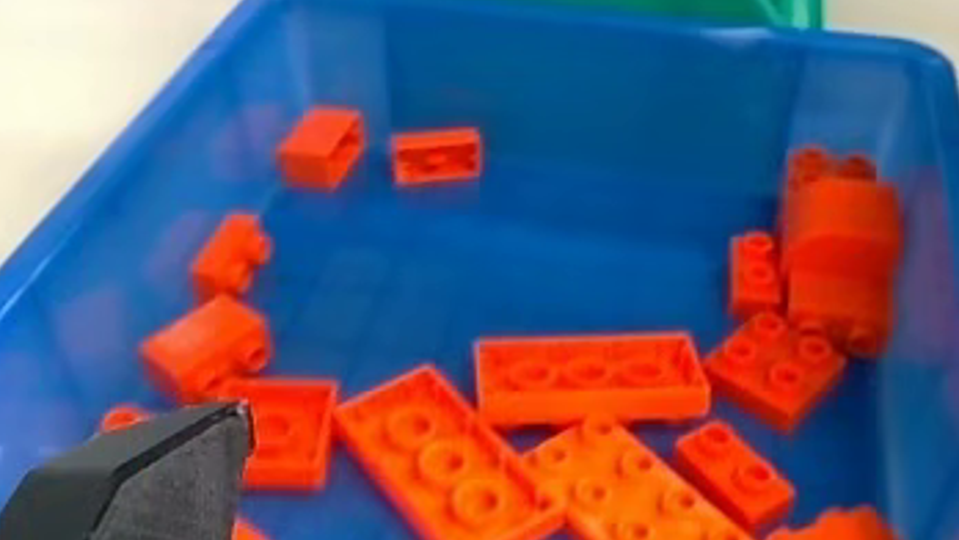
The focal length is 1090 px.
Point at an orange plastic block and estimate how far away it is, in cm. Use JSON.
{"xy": [442, 464], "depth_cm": 27.2}
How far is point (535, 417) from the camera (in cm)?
28.1
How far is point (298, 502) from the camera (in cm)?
27.3
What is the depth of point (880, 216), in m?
0.320
